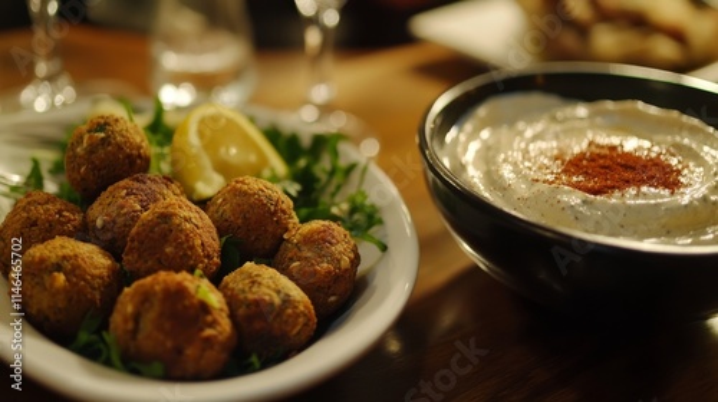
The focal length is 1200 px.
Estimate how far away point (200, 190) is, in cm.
52.5
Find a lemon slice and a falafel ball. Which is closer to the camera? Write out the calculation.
Lemon slice: at (218, 151), depth ≈ 54.9 cm
Falafel ball: at (174, 325), depth ≈ 42.5 cm
Depths: 42.5 < 54.9
Answer: falafel ball
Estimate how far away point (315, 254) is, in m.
0.473
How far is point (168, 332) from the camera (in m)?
0.424
